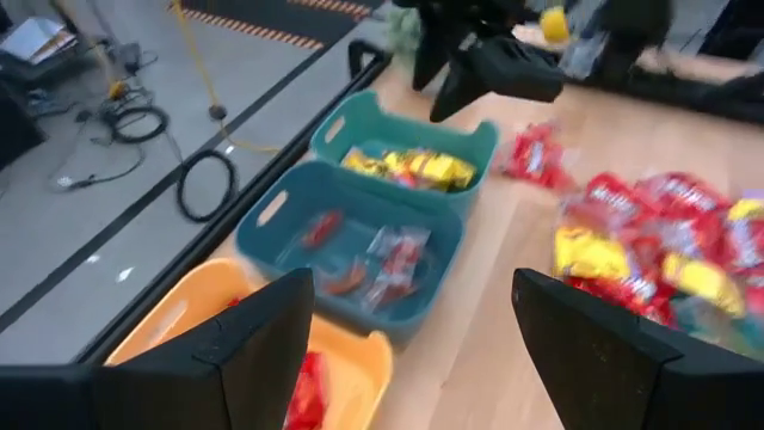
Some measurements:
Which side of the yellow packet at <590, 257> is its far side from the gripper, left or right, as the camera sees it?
right

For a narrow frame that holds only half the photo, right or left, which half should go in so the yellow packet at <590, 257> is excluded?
left

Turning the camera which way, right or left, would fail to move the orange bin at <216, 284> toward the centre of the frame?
right

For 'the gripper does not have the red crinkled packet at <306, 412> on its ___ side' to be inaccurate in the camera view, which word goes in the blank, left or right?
left

